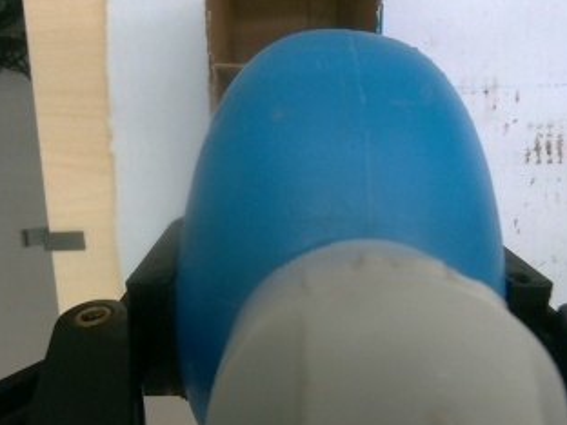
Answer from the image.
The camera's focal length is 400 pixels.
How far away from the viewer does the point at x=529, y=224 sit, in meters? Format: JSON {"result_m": 0.412}
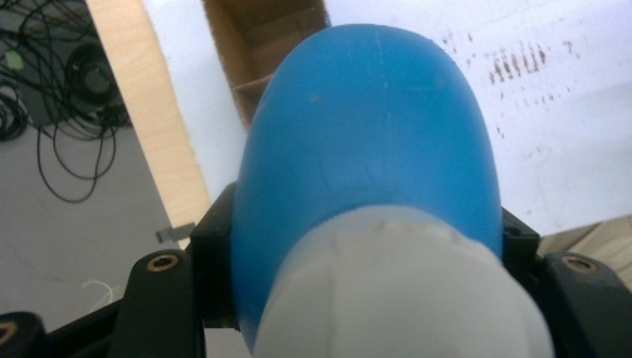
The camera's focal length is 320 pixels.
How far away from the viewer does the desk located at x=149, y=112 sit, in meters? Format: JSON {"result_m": 0.484}
